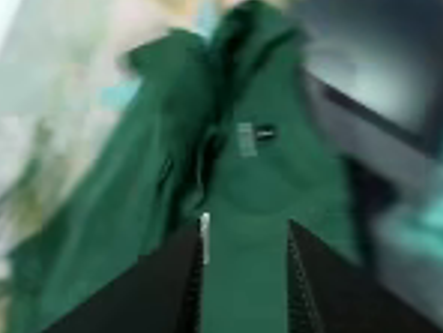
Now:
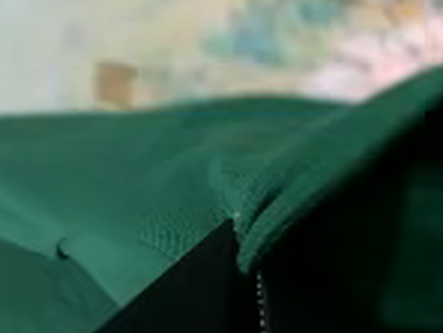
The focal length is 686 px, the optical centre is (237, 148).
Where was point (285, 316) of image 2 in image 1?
on the gripper
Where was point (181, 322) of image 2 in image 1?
on the gripper
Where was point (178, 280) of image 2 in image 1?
on the gripper
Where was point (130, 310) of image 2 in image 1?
on the gripper
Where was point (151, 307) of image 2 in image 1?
on the gripper
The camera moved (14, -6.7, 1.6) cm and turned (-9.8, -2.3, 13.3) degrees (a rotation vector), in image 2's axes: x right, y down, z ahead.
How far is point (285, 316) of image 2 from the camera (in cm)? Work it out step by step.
Match in image 1: it moves with the camera, so can't triangulate
Depth ~ 11.5 cm
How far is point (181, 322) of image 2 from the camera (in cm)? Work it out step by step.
Match in image 1: it moves with the camera, so can't triangulate
Depth ~ 11.1 cm
